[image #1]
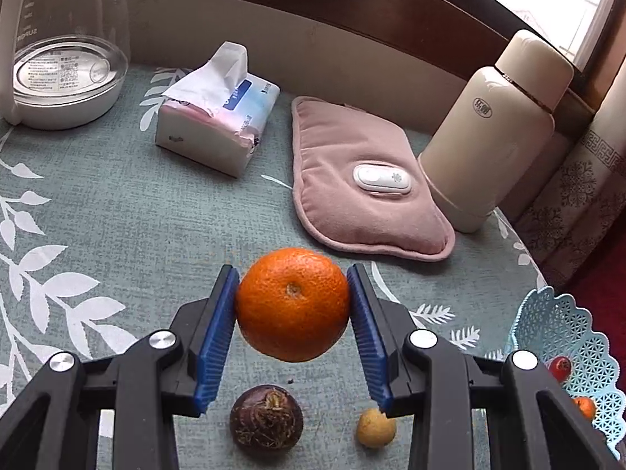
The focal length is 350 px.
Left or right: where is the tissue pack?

left

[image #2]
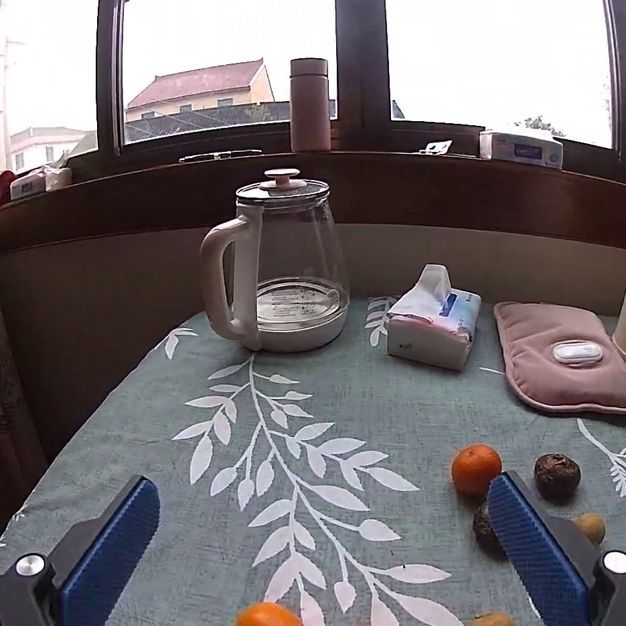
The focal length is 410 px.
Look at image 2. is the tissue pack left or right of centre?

right

